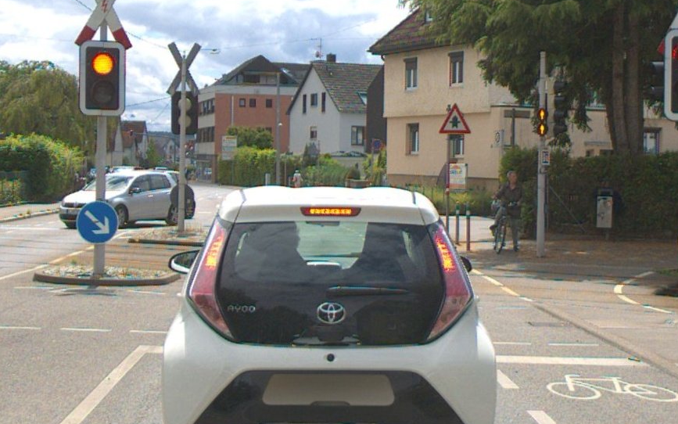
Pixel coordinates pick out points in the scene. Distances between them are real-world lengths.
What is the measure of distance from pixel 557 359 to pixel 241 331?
5991mm

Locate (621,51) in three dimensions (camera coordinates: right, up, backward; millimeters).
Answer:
(6440, 3491, -28728)

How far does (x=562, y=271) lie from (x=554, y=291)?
4.10 m

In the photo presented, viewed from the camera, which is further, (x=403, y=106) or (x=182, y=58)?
(x=403, y=106)

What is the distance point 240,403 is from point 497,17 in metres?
21.2

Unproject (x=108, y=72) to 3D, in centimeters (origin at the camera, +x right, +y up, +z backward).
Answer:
(-326, 188, -1779)

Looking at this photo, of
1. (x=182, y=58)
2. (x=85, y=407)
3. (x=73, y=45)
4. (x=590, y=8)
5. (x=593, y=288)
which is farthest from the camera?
(x=182, y=58)

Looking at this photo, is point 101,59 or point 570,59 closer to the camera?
point 101,59

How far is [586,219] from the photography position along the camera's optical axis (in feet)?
114

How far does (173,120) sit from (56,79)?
43687 mm

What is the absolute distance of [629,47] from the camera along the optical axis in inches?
1144

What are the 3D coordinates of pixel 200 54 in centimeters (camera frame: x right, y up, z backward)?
(-335, 364, -3053)

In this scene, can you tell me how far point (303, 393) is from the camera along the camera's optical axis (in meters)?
5.90

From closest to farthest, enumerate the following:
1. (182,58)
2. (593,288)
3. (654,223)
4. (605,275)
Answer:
(593,288), (605,275), (654,223), (182,58)

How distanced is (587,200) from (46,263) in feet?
42.6

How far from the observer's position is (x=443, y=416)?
581 centimetres

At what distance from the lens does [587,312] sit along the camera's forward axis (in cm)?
1588

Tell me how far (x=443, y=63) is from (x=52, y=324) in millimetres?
42891

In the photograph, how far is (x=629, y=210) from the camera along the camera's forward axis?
94.7ft

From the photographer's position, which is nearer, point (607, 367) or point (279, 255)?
point (279, 255)

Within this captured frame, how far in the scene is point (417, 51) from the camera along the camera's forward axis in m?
56.5

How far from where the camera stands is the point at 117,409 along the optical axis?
27.4 ft

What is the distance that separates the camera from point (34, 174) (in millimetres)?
55613
